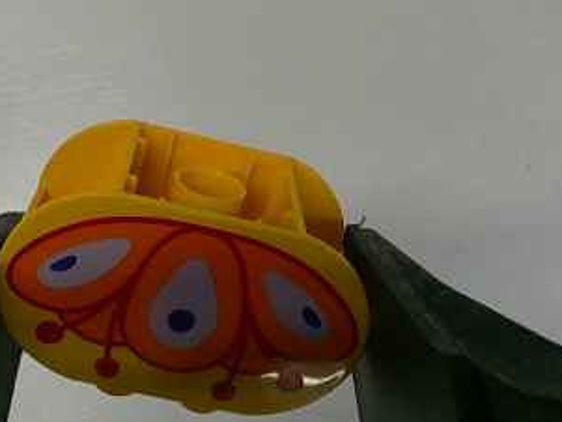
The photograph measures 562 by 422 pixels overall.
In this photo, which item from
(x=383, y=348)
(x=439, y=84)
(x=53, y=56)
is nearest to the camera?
(x=383, y=348)

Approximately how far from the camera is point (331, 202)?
143 millimetres

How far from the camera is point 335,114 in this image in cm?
38.3

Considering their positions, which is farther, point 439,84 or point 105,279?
point 439,84

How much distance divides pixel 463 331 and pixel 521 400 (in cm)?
2.7

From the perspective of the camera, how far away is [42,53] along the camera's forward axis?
0.367 meters

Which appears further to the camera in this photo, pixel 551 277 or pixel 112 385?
pixel 551 277

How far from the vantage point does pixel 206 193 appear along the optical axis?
132 mm

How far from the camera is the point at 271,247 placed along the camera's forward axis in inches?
4.65

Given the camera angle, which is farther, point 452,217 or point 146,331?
point 452,217

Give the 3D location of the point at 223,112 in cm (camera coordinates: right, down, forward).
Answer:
(-3.0, -5.1, 37.6)

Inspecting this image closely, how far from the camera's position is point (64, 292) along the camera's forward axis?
0.119 meters

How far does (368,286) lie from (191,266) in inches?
1.17

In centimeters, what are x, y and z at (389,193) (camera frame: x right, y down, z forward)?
(5.5, -1.0, 38.4)

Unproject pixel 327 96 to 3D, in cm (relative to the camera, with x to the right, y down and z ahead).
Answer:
(2.4, -6.0, 38.3)

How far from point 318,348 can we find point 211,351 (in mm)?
18

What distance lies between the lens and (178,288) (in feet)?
0.394

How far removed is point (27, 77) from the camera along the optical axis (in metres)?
0.365

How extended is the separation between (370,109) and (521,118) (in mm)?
81

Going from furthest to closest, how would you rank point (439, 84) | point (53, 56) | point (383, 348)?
point (439, 84) → point (53, 56) → point (383, 348)

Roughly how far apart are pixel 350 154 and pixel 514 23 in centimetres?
11.6

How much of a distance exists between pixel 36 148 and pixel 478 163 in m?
0.229

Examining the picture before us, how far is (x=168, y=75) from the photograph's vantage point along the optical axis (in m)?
0.374
